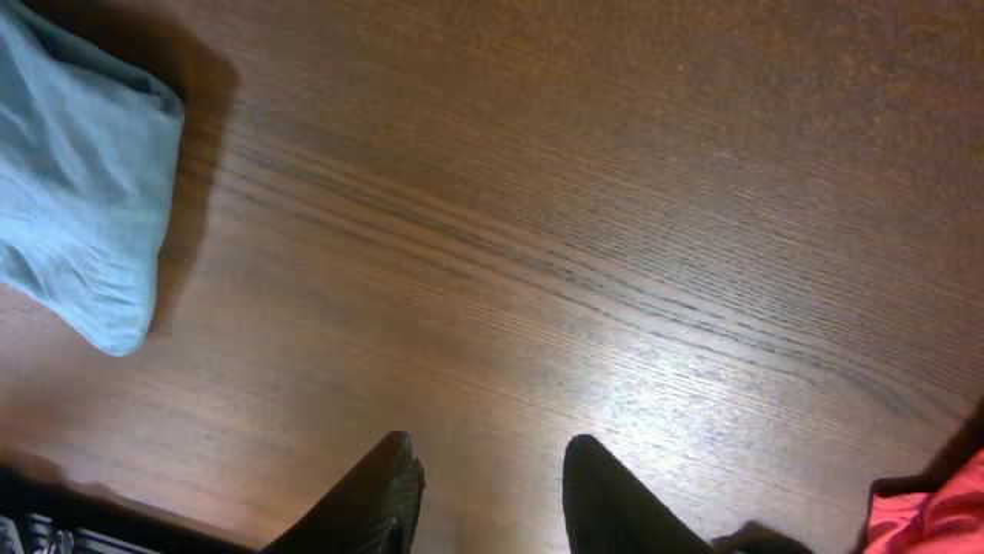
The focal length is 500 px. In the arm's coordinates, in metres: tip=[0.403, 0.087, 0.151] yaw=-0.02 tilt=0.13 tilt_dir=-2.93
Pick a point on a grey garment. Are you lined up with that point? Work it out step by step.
Grey garment: pixel (89, 114)
Going straight down, the gripper lands at: (533, 201)
Offset right in the image ≈ -0.191 m
Offset up in the image ≈ 0.040 m
Image right, in the arm's axes = (cos(yaw), sin(yaw)) = (cos(-0.02), sin(-0.02)) = (1.000, -0.020)
Image up, in the arm's axes = (-sin(yaw), cos(yaw)) = (0.020, 1.000)
Move = offset right × image right + offset up × image up = -0.191 × (1.000, -0.020) + 0.040 × (0.020, 1.000) = (-0.190, 0.044) m
Goal = tip + move = (0.403, 0.087) + (-0.190, 0.044) = (0.213, 0.131) m
Distance to move = √((-0.190)² + 0.044²) = 0.195 m
Lined up (within 0.02 m)? 0.195 ≥ 0.02, so no
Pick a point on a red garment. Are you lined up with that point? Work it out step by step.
Red garment: pixel (924, 522)
Going straight down, the gripper lands at: (533, 201)
Offset right in the image ≈ 0.224 m
Offset up in the image ≈ -0.169 m
Image right, in the arm's axes = (cos(yaw), sin(yaw)) = (cos(-0.02), sin(-0.02)) = (1.000, -0.020)
Image up, in the arm's axes = (-sin(yaw), cos(yaw)) = (0.020, 1.000)
Move = offset right × image right + offset up × image up = 0.224 × (1.000, -0.020) + (-0.169) × (0.020, 1.000) = (0.221, -0.173) m
Goal = tip + move = (0.403, 0.087) + (0.221, -0.173) = (0.624, -0.086) m
Distance to move = √(0.221² + (-0.173)²) = 0.281 m
Lined up (within 0.02 m)? 0.281 ≥ 0.02, so no
